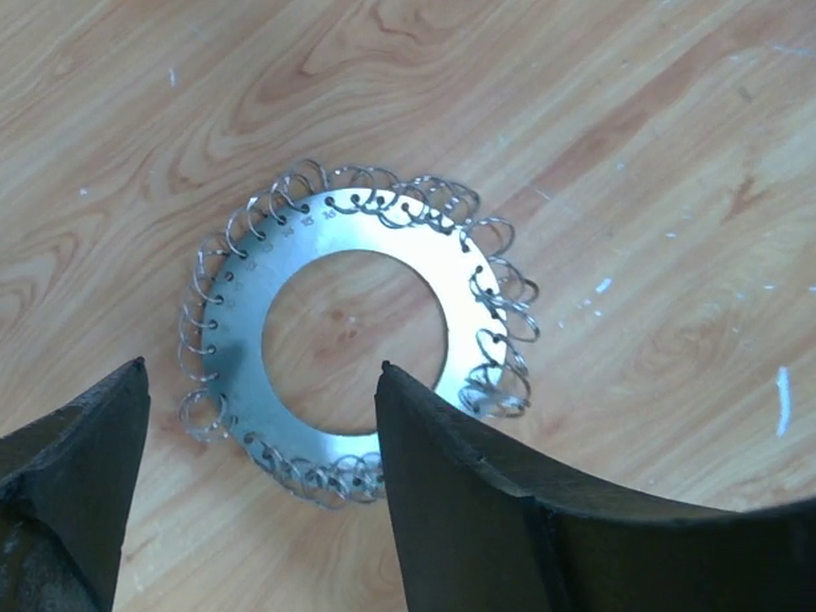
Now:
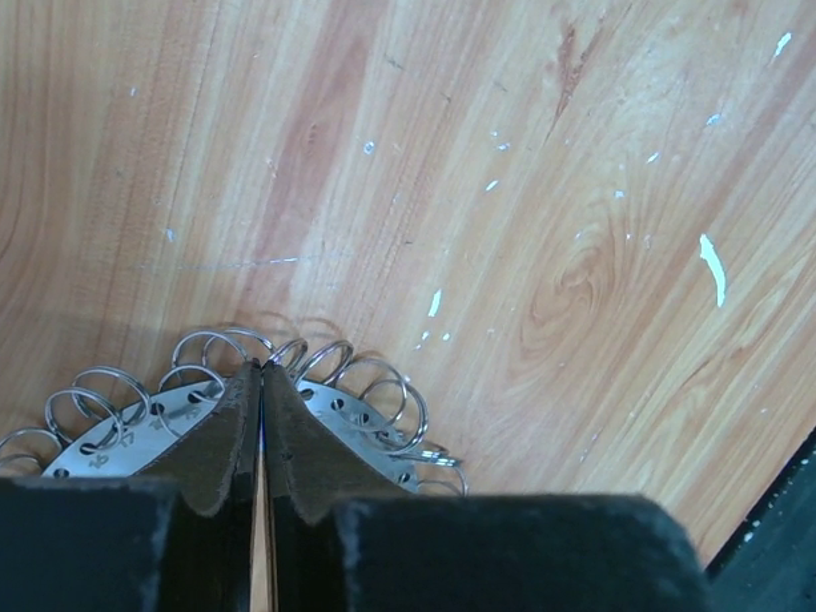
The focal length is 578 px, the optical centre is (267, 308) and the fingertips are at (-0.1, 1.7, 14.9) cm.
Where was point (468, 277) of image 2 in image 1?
[630, 282]
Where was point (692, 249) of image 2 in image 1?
[773, 372]
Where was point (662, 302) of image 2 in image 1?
[740, 399]
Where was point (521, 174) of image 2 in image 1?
[689, 241]
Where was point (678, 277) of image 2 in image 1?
[758, 386]
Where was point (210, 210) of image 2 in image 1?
[528, 141]
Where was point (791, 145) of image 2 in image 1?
out of view
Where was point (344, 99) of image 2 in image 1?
[622, 134]
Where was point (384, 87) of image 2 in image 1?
[643, 142]
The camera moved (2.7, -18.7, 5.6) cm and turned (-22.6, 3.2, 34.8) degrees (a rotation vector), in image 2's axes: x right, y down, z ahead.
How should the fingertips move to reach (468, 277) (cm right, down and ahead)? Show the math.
Match in image 1: (630, 282)
Lens distortion: small
Without the rotation = (630, 282) rotated by (22.6, -3.2, -34.8) degrees = (484, -181)
Parallax in y = -181 - 277 = -458 px
Pixels from centre = -181 - 308 = -489 px
Depth = (focal length × move down - pixels from centre × move ahead) / parallax = (578 × (-18.7) - (-489) × 5.6) / (-458) = (-10808.6 - (-2738.4)) / (-458) = -8070.2 / (-458) = 17.6 cm
Right of the camera = (x - centre x) × depth / focal length = (468 - 267) × 17.6 / 578 = 6.1 cm
Down from the camera = (y - centre y) × depth / focal length = (277 - 308) × 17.6 / 578 = -0.9 cm
Offset = (right, down, depth) - fingertips = (6.1, -0.9, 17.6) - (-0.1, 1.7, 14.9) = (6.2, -2.6, 2.7) cm
Between the fingers? no
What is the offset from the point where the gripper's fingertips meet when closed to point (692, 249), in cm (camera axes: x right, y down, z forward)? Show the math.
Match in image 1: (773, 372)
Lens distortion: small
Without the rotation = (773, 372) rotated by (22.6, -3.2, -34.8) degrees = (657, -173)
Parallax in y = -173 - 249 = -422 px
Pixels from centre = -173 - 308 = -481 px
Depth = (focal length × move down - pixels from centre × move ahead) / parallax = (578 × (-18.7) - (-481) × 5.6) / (-422) = (-10808.6 - (-2693.6)) / (-422) = -8115 / (-422) = 19.2 cm
Right of the camera ≈ 14.4 cm
Down from the camera ≈ -2.0 cm
Offset = (right, down, depth) - fingertips = (14.4, -2.0, 19.2) - (-0.1, 1.7, 14.9) = (14.5, -3.7, 4.3) cm
Between the fingers? no
